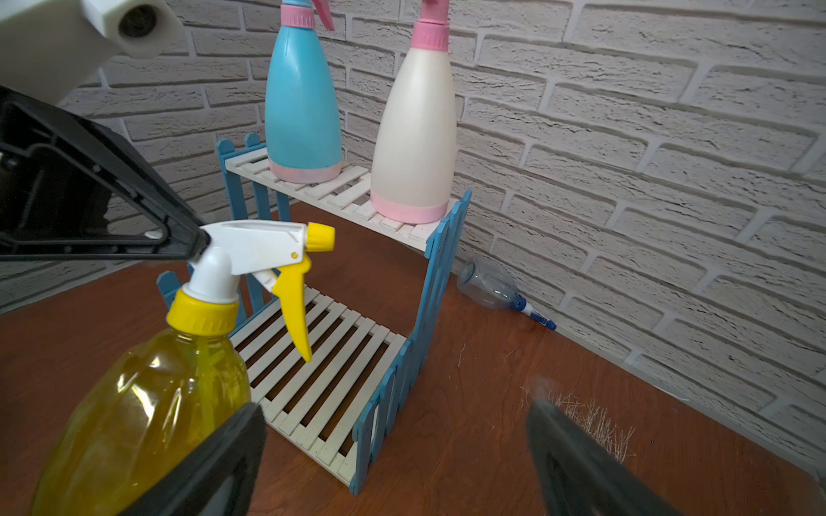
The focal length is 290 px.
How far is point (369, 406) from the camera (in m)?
0.277
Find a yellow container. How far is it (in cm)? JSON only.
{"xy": [176, 385], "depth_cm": 13.8}
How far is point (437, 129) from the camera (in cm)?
25.9
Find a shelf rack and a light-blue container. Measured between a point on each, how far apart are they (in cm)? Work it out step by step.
Shelf rack: pixel (385, 396), depth: about 30.7 cm
Light-blue container: pixel (302, 126), depth: about 30.2 cm
Gap in the image plane: about 27.9 cm
Depth gap = 30.7 - 30.2 = 0.5 cm
Straight-line distance = sqrt(gap in the image plane^2 + depth gap^2) = sqrt(27.9^2 + 0.5^2) = 27.9 cm
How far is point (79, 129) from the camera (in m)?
0.129
